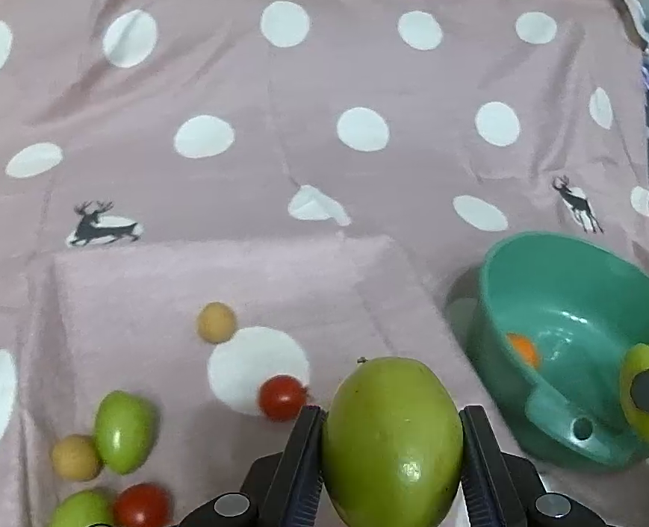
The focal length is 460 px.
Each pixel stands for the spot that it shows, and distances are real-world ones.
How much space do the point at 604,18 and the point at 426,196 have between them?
480mm

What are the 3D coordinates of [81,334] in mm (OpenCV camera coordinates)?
(-164, 43, 275)

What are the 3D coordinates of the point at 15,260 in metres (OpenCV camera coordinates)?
(-0.257, -0.007, 0.317)

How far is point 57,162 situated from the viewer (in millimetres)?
438

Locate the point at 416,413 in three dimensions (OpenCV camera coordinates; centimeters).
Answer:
(2.0, 3.3, 9.5)

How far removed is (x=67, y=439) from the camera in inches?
8.13

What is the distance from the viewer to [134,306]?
0.991 feet

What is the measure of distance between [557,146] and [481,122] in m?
0.12

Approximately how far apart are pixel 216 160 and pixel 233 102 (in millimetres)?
99

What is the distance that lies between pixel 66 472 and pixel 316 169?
39.2 cm

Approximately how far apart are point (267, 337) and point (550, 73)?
1.905ft

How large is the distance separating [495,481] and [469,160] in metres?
0.56

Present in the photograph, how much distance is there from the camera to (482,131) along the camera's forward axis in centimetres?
60.3

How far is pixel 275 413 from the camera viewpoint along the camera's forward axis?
26.1cm

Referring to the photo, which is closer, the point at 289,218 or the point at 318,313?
the point at 318,313

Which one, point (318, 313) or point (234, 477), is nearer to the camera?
point (234, 477)

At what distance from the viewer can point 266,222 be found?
40.4cm

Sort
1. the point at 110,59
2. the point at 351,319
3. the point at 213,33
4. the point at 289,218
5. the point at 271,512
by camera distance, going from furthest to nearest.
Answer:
the point at 213,33
the point at 110,59
the point at 289,218
the point at 351,319
the point at 271,512

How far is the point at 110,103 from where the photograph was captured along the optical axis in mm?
487

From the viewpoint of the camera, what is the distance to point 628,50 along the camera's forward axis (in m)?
0.59

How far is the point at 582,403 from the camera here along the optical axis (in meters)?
0.31

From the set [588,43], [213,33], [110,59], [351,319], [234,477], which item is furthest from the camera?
[588,43]

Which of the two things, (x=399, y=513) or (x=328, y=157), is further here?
(x=328, y=157)
